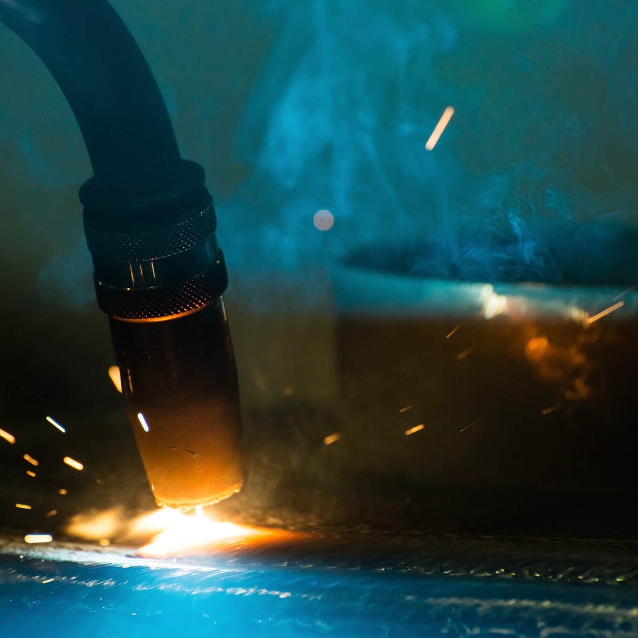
* **depth reading for the knurled metal collar at [152, 239] (metres):** 0.24
* **measured depth of pixel [223, 474] (metres):** 0.27
* **pixel [78, 94] camera depth (metres):** 0.25
* **camera-to-welding torch nozzle distance (metres):** 0.25
* **Distance (the welding torch nozzle at [173, 344], pixel [223, 474]) (metres):** 0.04
